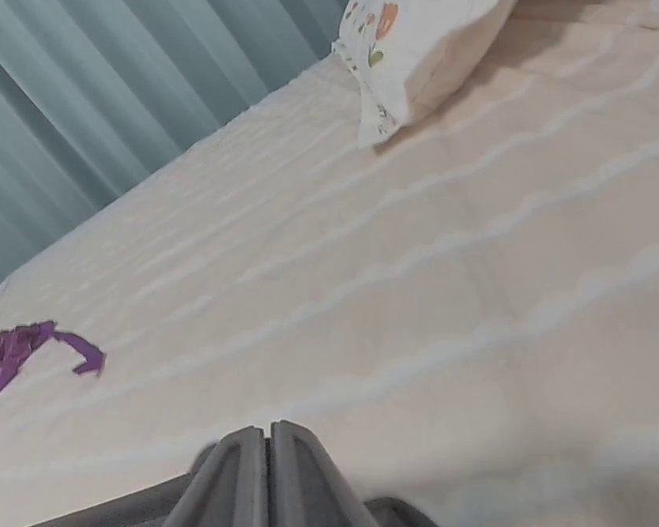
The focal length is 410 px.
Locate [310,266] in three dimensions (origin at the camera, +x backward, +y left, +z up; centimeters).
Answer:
(-33.0, 1.5, -0.3)

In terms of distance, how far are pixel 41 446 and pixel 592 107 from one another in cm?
57.7

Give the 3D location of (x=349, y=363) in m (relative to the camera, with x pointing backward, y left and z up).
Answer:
(-0.236, -0.012, -0.057)

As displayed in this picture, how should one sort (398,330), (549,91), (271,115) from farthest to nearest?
1. (271,115)
2. (549,91)
3. (398,330)

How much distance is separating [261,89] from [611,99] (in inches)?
50.44

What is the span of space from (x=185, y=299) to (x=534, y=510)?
35.7 cm

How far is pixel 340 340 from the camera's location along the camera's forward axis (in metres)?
0.254

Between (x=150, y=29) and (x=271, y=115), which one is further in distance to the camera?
(x=150, y=29)

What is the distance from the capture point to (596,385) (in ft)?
0.516

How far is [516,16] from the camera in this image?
44.5 cm

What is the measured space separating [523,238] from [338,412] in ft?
0.471

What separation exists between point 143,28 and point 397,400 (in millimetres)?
1483

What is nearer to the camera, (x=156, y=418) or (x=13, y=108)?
(x=156, y=418)

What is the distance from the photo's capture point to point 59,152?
1.441 m

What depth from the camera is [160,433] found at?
0.271m

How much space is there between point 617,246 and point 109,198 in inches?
70.52

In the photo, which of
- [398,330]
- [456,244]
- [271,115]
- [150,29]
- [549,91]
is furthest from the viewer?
[150,29]

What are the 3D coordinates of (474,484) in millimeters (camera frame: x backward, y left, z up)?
(-155, -60, -88)

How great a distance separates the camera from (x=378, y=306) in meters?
0.258

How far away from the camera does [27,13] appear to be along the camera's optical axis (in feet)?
3.540

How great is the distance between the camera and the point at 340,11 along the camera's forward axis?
122.9cm

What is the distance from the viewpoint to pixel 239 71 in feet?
4.320

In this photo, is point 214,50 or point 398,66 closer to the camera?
point 398,66
